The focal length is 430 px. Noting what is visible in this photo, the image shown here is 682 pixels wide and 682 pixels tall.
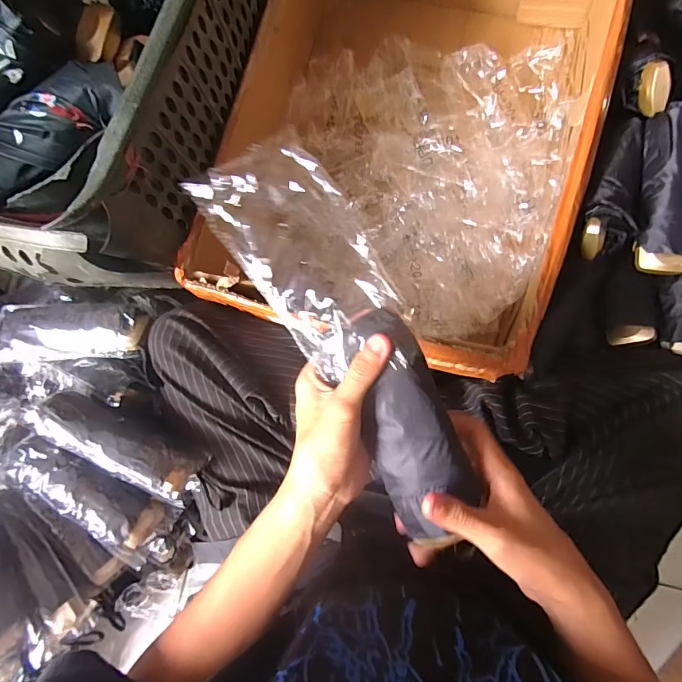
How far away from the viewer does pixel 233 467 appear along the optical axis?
48.0 cm

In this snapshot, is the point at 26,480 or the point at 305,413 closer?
the point at 305,413

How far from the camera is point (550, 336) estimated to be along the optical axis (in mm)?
493

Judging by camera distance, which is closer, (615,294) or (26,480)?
(26,480)

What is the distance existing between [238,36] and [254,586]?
516 millimetres

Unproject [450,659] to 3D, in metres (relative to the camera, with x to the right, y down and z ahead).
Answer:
(0.073, 0.212, 0.290)

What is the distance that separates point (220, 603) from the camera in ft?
0.983

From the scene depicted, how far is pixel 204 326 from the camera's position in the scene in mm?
484

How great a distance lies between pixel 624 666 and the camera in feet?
0.873

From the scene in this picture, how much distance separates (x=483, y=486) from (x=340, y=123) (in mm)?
511

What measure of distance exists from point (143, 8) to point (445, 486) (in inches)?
18.30

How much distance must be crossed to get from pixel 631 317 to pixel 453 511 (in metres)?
0.408

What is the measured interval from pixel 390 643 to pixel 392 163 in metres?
0.530

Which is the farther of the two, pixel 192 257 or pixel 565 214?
pixel 192 257

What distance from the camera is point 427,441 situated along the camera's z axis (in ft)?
0.973

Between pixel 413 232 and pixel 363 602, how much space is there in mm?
450

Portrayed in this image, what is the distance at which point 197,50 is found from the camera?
40.0cm

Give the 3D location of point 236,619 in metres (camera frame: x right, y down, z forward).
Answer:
(-0.071, 0.188, 0.294)

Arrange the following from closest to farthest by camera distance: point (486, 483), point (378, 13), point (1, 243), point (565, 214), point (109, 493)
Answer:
point (486, 483) → point (1, 243) → point (565, 214) → point (109, 493) → point (378, 13)

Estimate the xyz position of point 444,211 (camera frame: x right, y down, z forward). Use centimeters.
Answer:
(14.2, -17.8, 59.7)

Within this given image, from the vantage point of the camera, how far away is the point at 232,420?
48.0 centimetres

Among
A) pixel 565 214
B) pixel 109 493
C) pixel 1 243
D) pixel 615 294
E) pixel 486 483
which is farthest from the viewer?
pixel 615 294

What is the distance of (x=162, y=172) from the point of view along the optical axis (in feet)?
1.351
